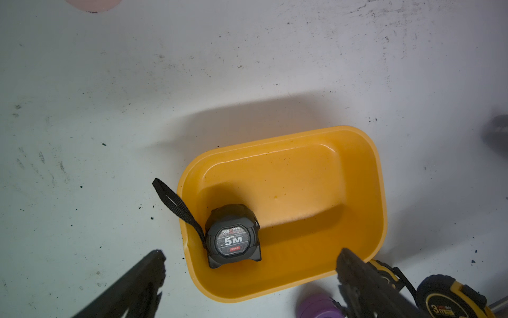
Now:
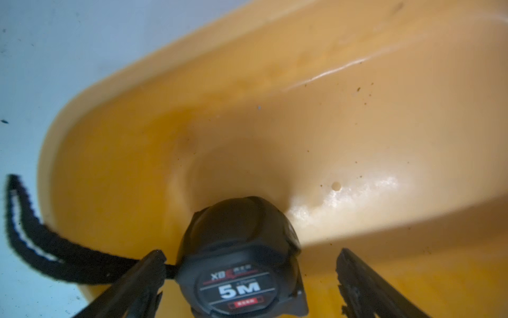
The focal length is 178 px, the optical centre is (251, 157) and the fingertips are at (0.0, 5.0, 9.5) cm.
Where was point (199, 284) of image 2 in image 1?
[217, 236]
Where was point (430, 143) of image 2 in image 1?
[308, 183]
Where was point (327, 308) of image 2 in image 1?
[269, 258]
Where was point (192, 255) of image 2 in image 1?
[216, 220]
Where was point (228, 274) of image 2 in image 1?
[230, 231]
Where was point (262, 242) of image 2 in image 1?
[246, 214]
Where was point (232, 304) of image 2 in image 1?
[228, 249]
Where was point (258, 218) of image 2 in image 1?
[244, 207]
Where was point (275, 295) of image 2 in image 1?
[248, 244]
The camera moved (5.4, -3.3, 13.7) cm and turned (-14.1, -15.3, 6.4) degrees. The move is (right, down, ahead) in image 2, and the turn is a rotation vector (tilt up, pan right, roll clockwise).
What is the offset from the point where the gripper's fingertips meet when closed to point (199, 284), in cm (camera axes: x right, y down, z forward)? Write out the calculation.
Match in image 1: (217, 236)
Lens distortion: small
Without the rotation = (217, 236) rotated by (14.1, 15.3, -6.4) degrees = (272, 188)
Disparity in y = 188 - 284 = -96 px
Pixels from centre = 188 - 157 = 31 px
Depth = (focal length × move down - pixels from centre × move ahead) / disparity = (178 × (-3.3) - 31 × 13.7) / (-96) = (-587.4 - 424.7) / (-96) = -1012.1 / (-96) = 10.5 cm
Right of the camera ≈ -3.0 cm
Down from the camera ≈ 7.0 cm
From the fingertips = (right, down, depth) - fingertips = (-3.0, 7.0, 10.5) - (0.0, 5.0, 9.5) = (-3.0, 2.0, 1.0) cm
Would the fingertips close on that exact spot? no
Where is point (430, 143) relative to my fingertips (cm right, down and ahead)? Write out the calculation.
Match in image 1: (308, 183)
Lens distortion: small
Without the rotation = (308, 183) rotated by (14.1, 15.3, -6.4) degrees = (367, 129)
Disparity in x = 367 - 430 = -63 px
Pixels from centre = 367 - 251 = 116 px
Depth = (focal length × move right - pixels from centre × move ahead) / disparity = (178 × 5.4 - 116 × 13.7) / (-63) = (961.2 - 1589.2) / (-63) = -628 / (-63) = 10.0 cm
Right of the camera = (x - centre x) × depth / focal length = (430 - 251) × 10.0 / 178 = 10.1 cm
Down from the camera = (y - centre y) × depth / focal length = (143 - 157) × 10.0 / 178 = -0.8 cm
From the fingertips = (right, down, depth) - fingertips = (10.1, -0.8, 10.0) - (0.0, 5.0, 9.5) = (10.1, -5.8, 0.5) cm
Would the fingertips close on that exact spot? no
